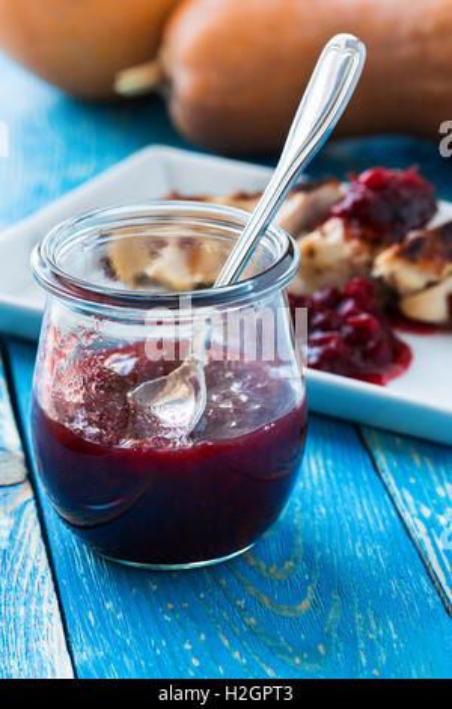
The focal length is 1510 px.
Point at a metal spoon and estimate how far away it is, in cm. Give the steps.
Location: (296, 156)
Edge pixels: (160, 421), (356, 38)
Apparent size = √((356 − 160)² + (421 − 38)²) = 430 px
Physical size ≈ 11.7 cm
Distance = focal length × physical size / apparent size = 1510 × 11.7 / 430 = 41.1 cm
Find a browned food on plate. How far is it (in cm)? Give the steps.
Location: (214, 254)
Edge pixels: (118, 278), (341, 187)
Apparent size = √((341 − 118)² + (278 − 187)²) = 241 px
Physical size ≈ 7.1 cm
Distance = focal length × physical size / apparent size = 1510 × 7.1 / 241 = 44.5 cm
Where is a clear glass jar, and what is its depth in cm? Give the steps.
Location: (146, 344)
Edge pixels: (152, 202), (180, 567)
Apparent size = √((180 − 152)² + (567 − 202)²) = 366 px
Physical size ≈ 9.6 cm
Distance = focal length × physical size / apparent size = 1510 × 9.6 / 366 = 39.6 cm
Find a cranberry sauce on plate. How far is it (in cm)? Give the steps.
Location: (351, 334)
Edge pixels: (290, 294), (398, 374)
Apparent size = √((398 − 290)² + (374 − 294)²) = 134 px
Physical size ≈ 4.7 cm
Distance = focal length × physical size / apparent size = 1510 × 4.7 / 134 = 53.0 cm
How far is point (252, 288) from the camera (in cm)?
37.8
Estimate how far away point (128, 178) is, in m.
0.652
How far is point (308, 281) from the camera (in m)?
0.577
